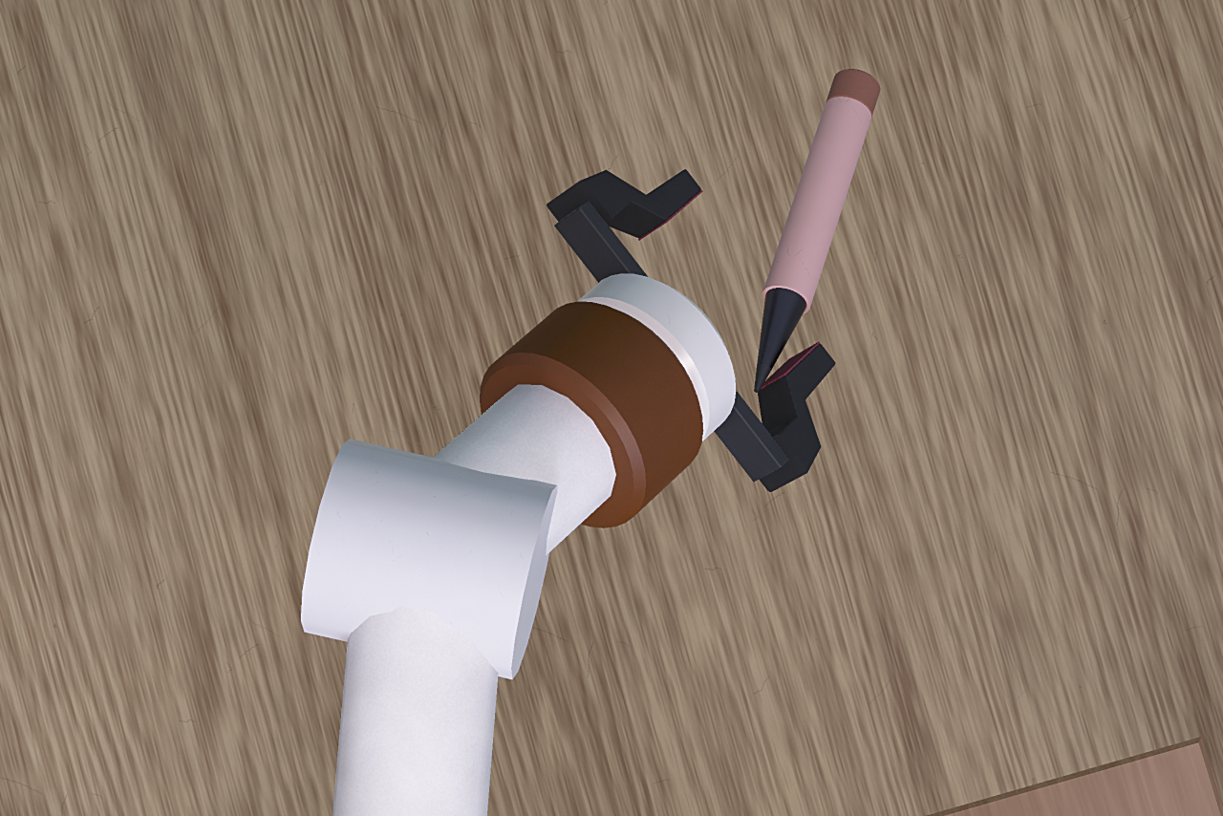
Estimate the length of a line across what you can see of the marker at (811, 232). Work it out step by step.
True span ≈ 1.8 cm
Edge pixels: (785, 223), (831, 239)
Apparent span = √((831 - 785)² + (239 - 223)²) = 49 px
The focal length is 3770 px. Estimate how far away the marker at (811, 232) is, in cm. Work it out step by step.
Distance from the camera = focal length · true span / apparent span = 3770 · 1.8 / 49 = 138.5 cm
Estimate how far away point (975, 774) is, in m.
2.179
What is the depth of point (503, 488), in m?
1.251
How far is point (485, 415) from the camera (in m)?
1.291
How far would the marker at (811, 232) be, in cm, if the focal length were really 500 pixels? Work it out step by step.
Distance from the camera = focal length · true span / apparent span = 500 · 1.8 / 49 = 18.4 cm
